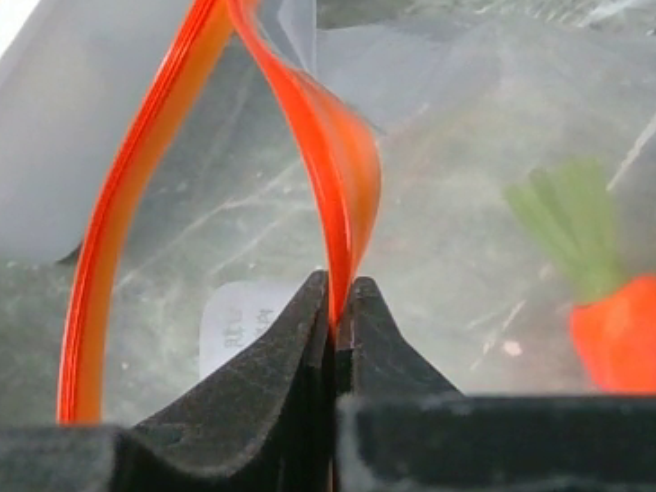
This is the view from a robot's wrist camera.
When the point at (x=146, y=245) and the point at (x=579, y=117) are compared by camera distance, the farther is the point at (x=146, y=245).
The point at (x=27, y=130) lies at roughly 359 mm from the camera.
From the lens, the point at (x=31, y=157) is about 372 mm away.
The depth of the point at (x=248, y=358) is 108 mm.
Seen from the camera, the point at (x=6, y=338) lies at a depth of 471 mm.
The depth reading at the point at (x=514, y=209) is 364 mm.
